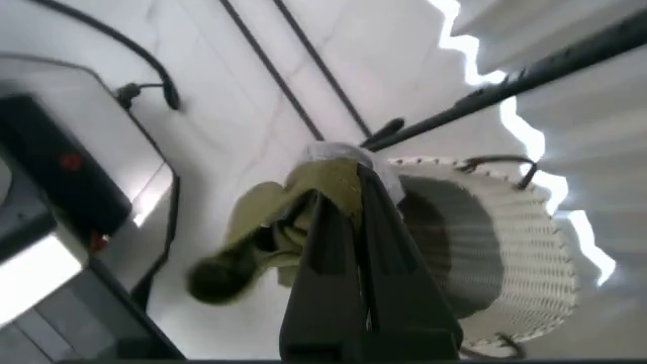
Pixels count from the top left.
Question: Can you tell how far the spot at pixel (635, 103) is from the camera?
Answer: 90.0 centimetres, roughly.

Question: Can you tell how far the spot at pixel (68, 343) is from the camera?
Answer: 34.4 centimetres, roughly.

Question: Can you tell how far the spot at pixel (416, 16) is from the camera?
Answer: 114.2 centimetres, roughly.

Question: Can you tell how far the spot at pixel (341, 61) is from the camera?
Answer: 102.6 centimetres, roughly.

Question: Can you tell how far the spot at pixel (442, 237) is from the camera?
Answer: 90.5 centimetres, roughly.

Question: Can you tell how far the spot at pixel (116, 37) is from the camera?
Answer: 82.0 centimetres, roughly.

